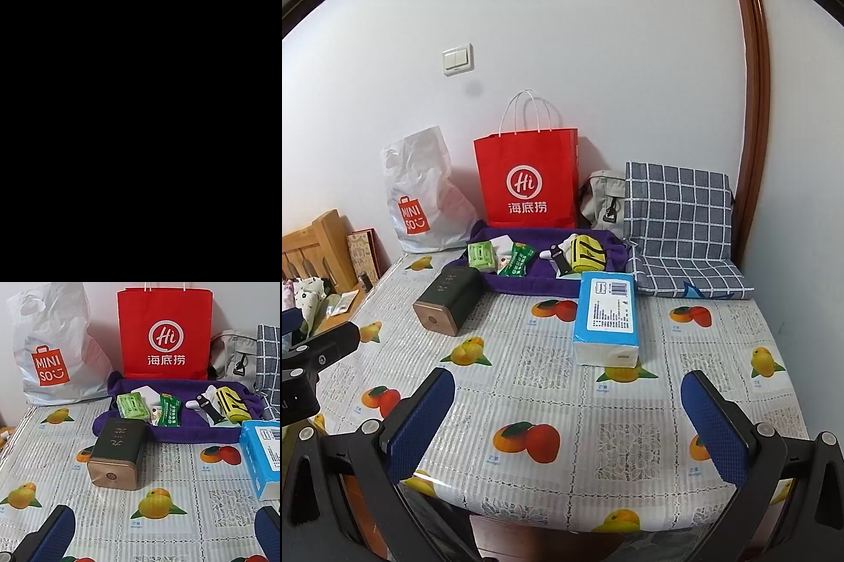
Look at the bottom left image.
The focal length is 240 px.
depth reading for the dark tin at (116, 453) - 384 mm
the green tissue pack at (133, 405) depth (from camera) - 515 mm
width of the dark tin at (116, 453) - 83 mm
